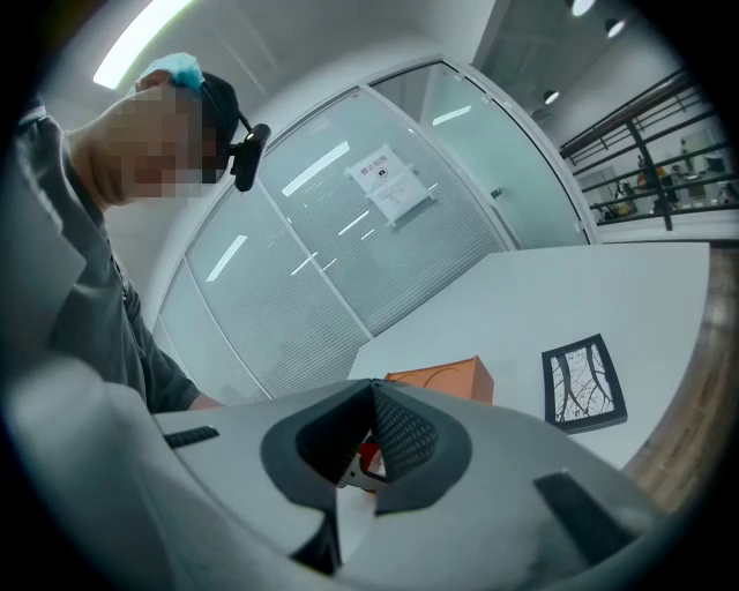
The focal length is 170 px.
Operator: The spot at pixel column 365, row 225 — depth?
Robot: Roughly 1038 millimetres.
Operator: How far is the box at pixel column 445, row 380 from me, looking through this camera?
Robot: Roughly 295 millimetres.
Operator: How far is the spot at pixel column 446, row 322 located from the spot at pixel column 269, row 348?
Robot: Roughly 1254 millimetres.
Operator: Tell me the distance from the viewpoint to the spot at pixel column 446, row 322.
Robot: Roughly 641 millimetres.
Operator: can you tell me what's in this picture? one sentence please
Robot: it's a fisheye view over a white table with an orange box and a dark-framed picture on it, with a gripper in front, a person in a cap on the left and glass partitions behind.
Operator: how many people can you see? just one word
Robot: one
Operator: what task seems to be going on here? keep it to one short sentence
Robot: someone seems to be using a gripper to handle a small red and white object at a table.
